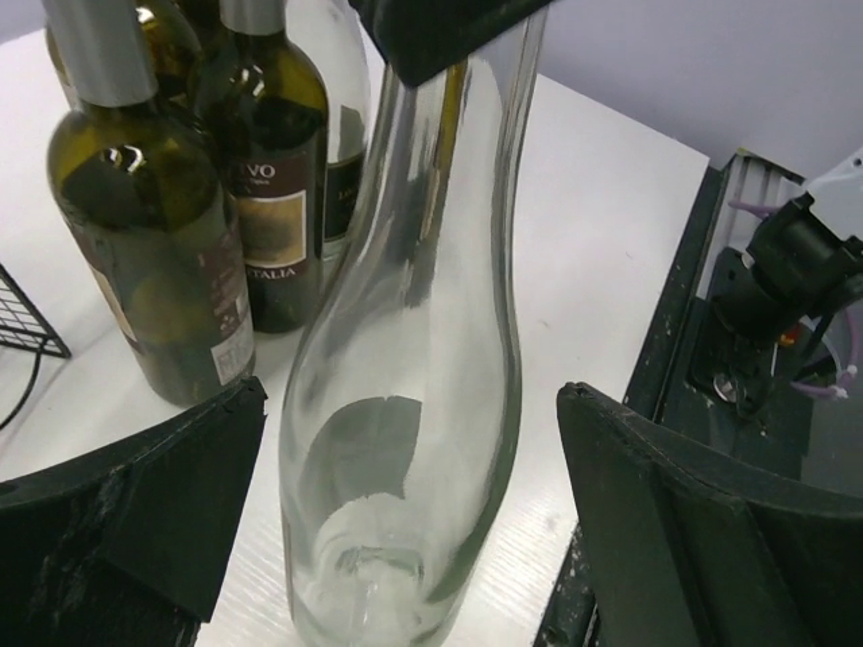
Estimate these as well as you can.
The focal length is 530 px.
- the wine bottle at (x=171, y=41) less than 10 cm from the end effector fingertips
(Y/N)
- N.
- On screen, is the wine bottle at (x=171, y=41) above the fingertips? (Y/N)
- Y.
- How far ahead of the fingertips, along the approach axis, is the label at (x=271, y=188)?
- About 16.2 cm.
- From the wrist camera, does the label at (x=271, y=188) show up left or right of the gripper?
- Left.
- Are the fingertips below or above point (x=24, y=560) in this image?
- Above.
